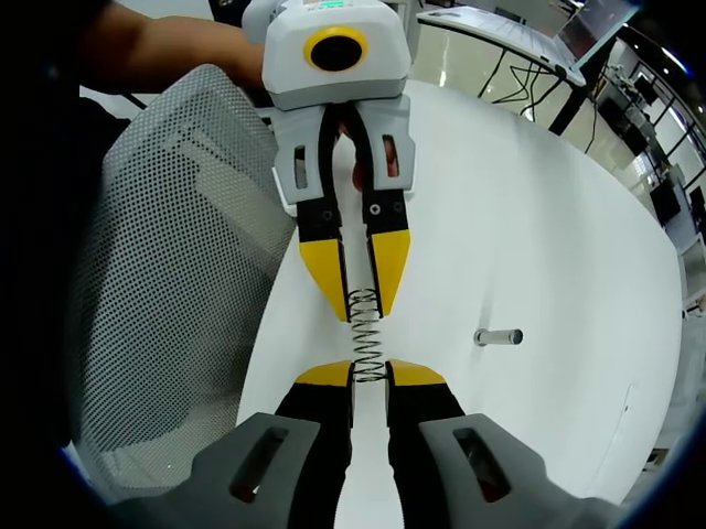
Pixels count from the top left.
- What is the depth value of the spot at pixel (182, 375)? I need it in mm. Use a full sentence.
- The distance from the camera to the spot at pixel (182, 375) is 144 millimetres.
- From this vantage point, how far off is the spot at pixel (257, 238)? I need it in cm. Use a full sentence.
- Measured from the camera, the spot at pixel (257, 238) is 22.0 centimetres away.
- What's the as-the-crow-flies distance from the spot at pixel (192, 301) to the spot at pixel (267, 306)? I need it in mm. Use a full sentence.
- The vector from the spot at pixel (192, 301) to the spot at pixel (267, 306) has a length of 71 millimetres.
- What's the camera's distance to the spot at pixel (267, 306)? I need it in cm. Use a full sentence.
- The distance between the lens and the spot at pixel (267, 306) is 20.1 centimetres.
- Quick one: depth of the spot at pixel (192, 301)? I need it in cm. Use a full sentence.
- From the viewpoint of this photo, the spot at pixel (192, 301) is 15.8 centimetres away.
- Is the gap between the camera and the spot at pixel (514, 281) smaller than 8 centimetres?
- No
